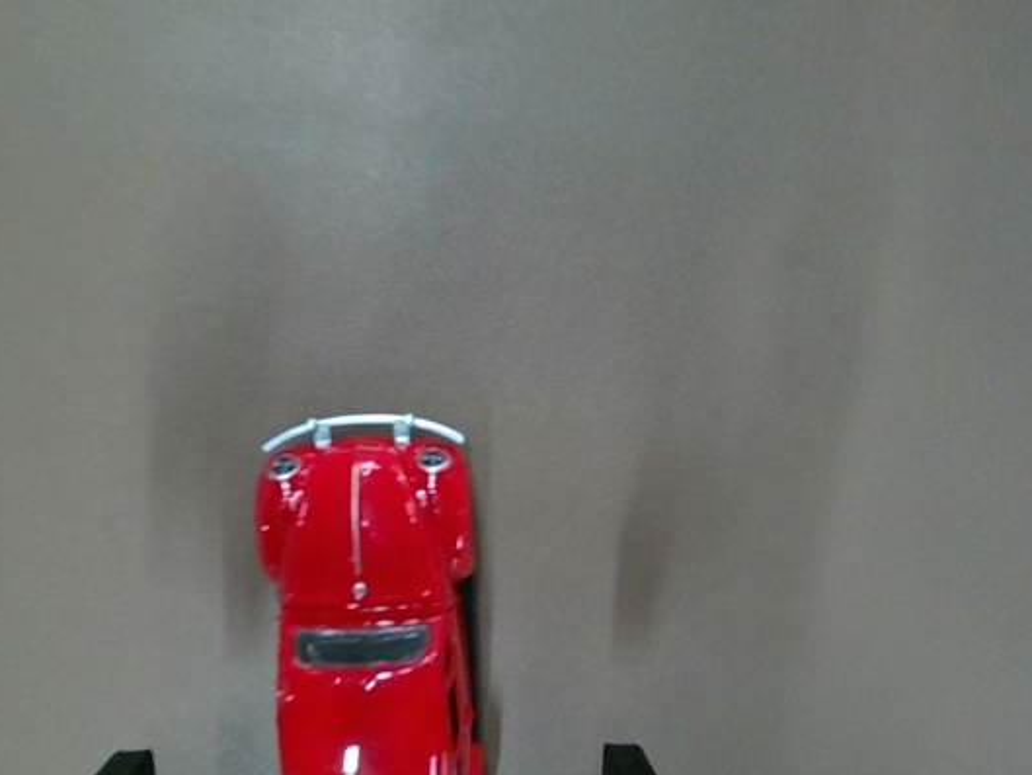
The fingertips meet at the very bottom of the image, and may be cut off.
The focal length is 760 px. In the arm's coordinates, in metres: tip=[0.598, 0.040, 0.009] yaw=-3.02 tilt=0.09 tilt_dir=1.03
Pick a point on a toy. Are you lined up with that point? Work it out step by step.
Toy: pixel (367, 666)
Where the gripper would land: (383, 763)
Offset right in the image: about -0.001 m
Offset up in the image: about 0.027 m
Image right, in the arm's axes = (cos(yaw), sin(yaw)) = (cos(-3.02), sin(-3.02)) = (-0.993, -0.121)
Image up, in the arm's axes = (-sin(yaw), cos(yaw)) = (0.121, -0.993)
Move = offset right * image right + offset up * image up = -0.001 * (-0.993, -0.121) + 0.027 * (0.121, -0.993) = (0.004, -0.027) m
Goal = tip + move = (0.598, 0.040) + (0.004, -0.027) = (0.602, 0.013) m
Length of the move = sqrt(0.004^2 + (-0.027)^2) = 0.027 m
Lined up (within 0.02 m)? 0.027 >= 0.02, so no
